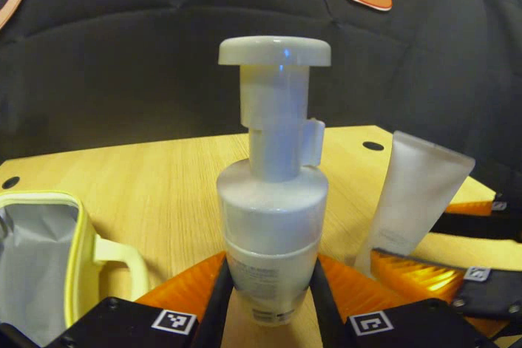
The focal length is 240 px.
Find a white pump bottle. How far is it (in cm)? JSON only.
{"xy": [271, 185], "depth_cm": 8.7}
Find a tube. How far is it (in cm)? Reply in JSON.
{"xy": [429, 171], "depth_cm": 12.7}
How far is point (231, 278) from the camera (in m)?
0.12
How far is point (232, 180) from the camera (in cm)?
9.1
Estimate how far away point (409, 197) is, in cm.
14.1
